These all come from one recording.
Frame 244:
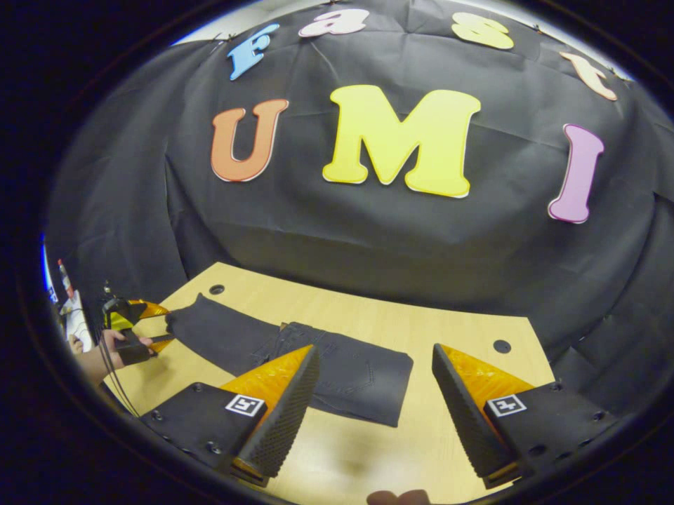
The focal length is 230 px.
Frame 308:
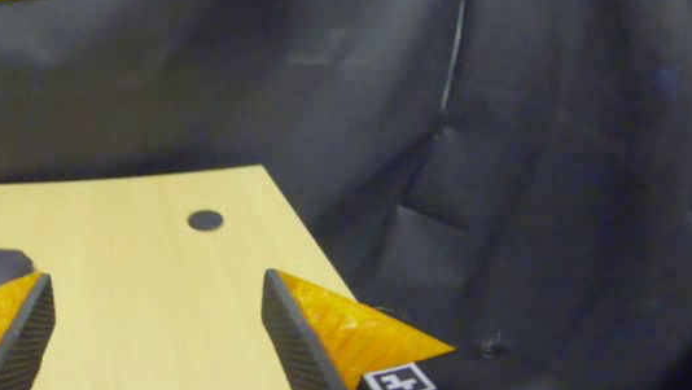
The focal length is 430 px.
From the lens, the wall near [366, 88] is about 76.1 cm away.
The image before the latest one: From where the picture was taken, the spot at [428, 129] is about 40.6 cm away.
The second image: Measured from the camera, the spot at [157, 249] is 52.2 cm away.
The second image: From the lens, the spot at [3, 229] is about 45.5 cm away.
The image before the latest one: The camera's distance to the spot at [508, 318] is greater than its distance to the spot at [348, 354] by 10.5 cm.
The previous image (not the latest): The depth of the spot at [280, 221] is 65.3 cm.
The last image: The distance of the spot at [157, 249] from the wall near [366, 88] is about 48.6 cm.
